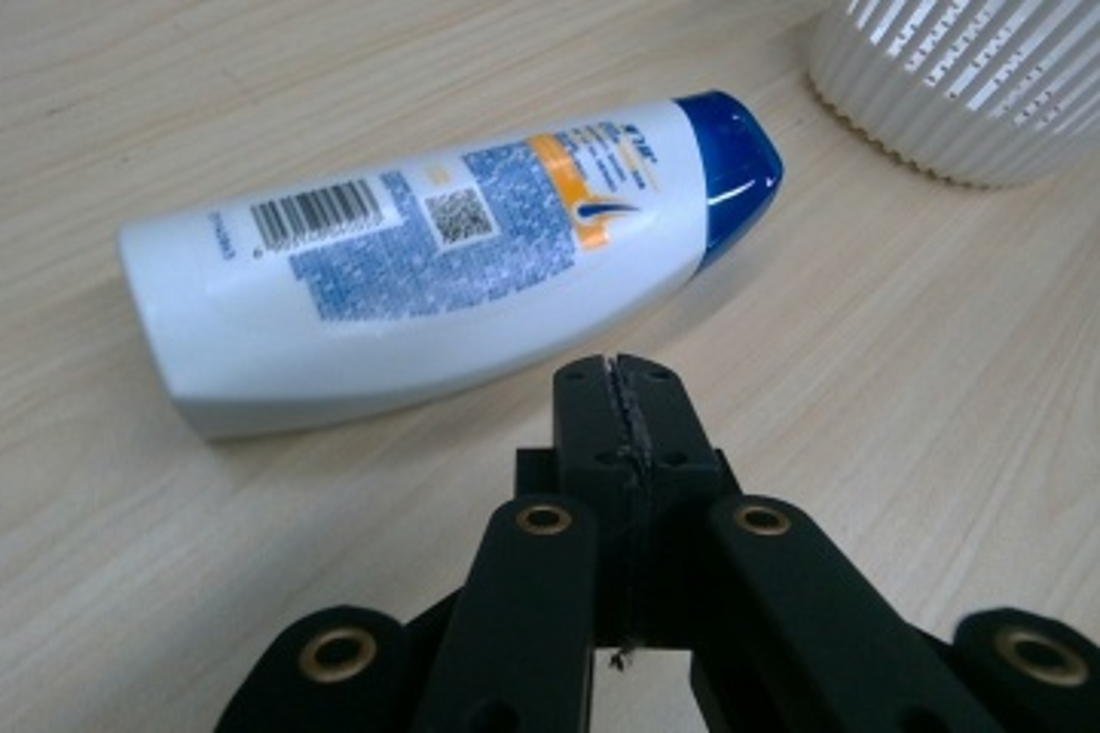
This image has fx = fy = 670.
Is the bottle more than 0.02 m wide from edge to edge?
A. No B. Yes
B
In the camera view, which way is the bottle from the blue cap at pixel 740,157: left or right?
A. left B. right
A
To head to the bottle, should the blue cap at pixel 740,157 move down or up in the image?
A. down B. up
A
